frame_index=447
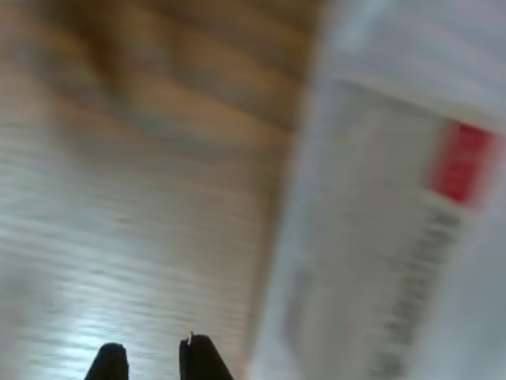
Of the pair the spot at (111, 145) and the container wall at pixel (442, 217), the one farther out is the container wall at pixel (442, 217).
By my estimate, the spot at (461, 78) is 17.1 centimetres from the camera.
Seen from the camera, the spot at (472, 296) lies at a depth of 20.9 centimetres.
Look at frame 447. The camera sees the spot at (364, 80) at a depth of 16.1 centimetres.
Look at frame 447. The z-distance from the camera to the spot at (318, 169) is 16.7 centimetres.
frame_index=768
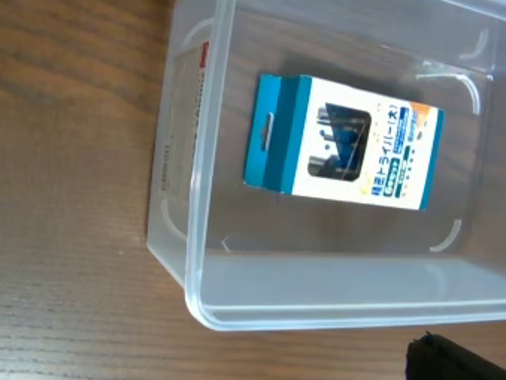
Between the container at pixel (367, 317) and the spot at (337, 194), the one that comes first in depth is the container at pixel (367, 317).
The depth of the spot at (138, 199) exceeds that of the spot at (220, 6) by 9.2 centimetres.
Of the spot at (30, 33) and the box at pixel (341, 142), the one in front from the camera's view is the spot at (30, 33).
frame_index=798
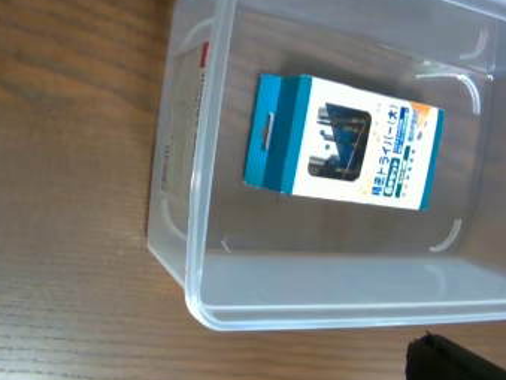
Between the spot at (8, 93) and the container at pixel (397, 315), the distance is 25.6 centimetres.
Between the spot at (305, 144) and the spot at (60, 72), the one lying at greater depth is the spot at (305, 144).
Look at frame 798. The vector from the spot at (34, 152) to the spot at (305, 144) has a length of 16.6 centimetres.
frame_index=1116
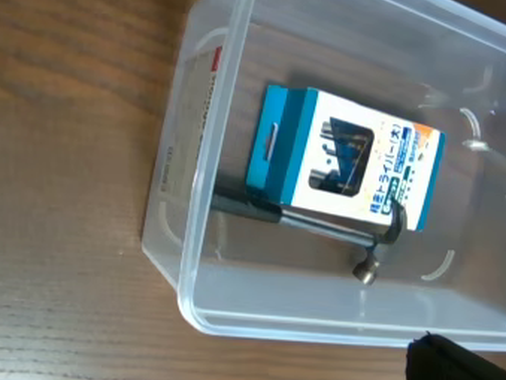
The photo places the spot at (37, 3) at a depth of 25.2 centimetres.
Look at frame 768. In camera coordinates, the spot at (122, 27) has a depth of 27.9 centimetres.
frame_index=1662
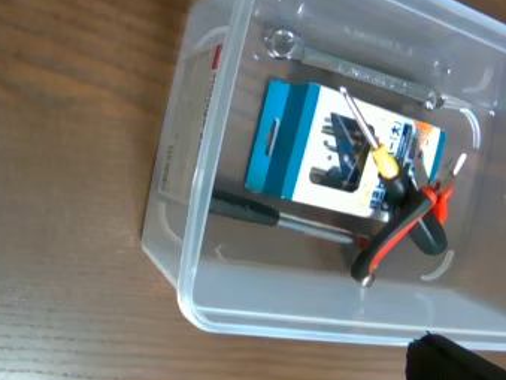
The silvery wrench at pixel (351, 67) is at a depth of 36.3 centimetres.
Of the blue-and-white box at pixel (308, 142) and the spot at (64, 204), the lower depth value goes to the spot at (64, 204).
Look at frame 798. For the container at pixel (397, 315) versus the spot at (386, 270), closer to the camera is the container at pixel (397, 315).
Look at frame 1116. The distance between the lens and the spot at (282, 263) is 35.8 centimetres.
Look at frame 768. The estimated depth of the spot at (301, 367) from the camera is 38.0 centimetres.
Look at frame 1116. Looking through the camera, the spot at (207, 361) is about 33.6 centimetres away.
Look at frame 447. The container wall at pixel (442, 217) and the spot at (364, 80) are 6.3 centimetres apart.
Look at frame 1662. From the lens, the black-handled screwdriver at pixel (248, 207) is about 31.5 centimetres away.
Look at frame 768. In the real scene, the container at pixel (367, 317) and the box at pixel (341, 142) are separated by 11.3 centimetres, point to point.
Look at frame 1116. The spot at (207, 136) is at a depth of 20.5 centimetres.
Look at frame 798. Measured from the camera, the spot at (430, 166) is 37.4 centimetres away.
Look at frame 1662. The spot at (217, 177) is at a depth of 32.2 centimetres.
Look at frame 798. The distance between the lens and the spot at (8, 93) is 25.0 centimetres.
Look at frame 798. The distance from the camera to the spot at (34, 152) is 26.1 centimetres.
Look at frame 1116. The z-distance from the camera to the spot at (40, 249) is 26.9 centimetres.
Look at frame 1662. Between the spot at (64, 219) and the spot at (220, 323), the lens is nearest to the spot at (220, 323).
